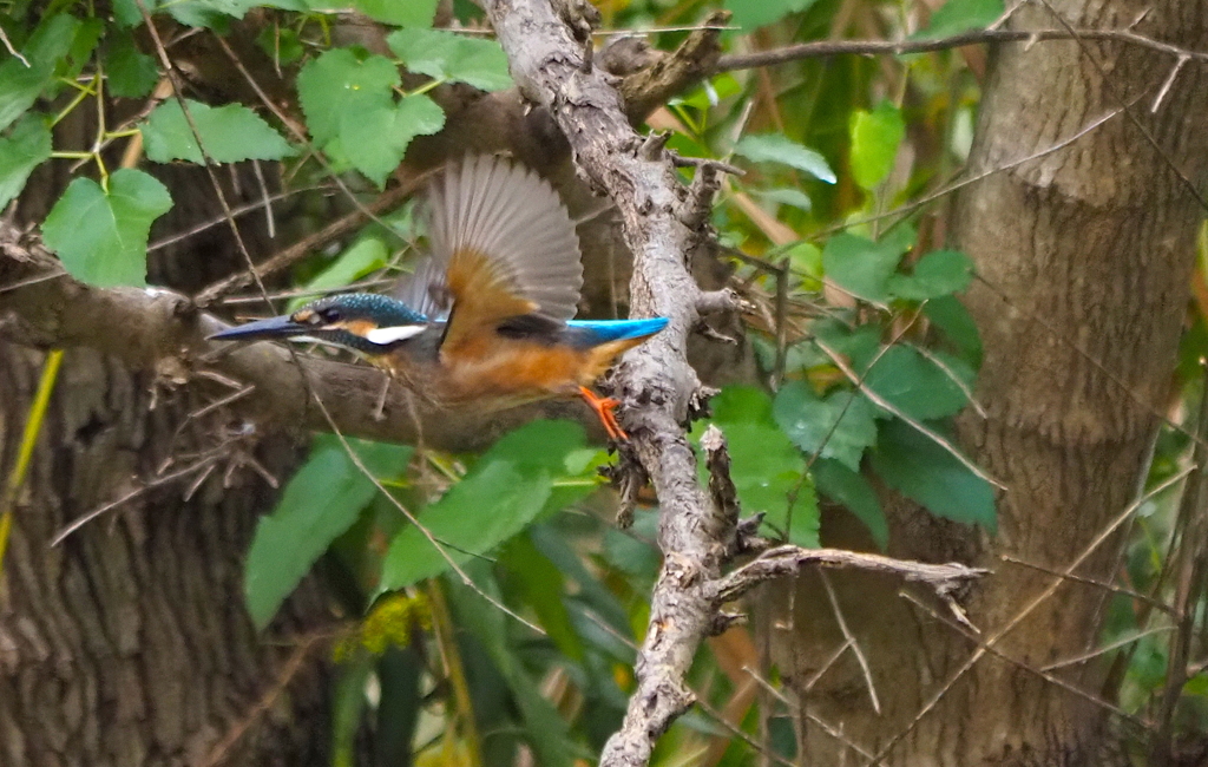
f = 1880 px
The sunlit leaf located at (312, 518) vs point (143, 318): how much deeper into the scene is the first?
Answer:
9.7cm
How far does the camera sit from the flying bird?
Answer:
64.9cm
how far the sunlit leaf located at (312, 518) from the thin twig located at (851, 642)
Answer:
21.6cm
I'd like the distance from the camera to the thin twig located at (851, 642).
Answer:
67.5cm
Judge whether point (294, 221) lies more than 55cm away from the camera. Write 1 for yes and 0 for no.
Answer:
1
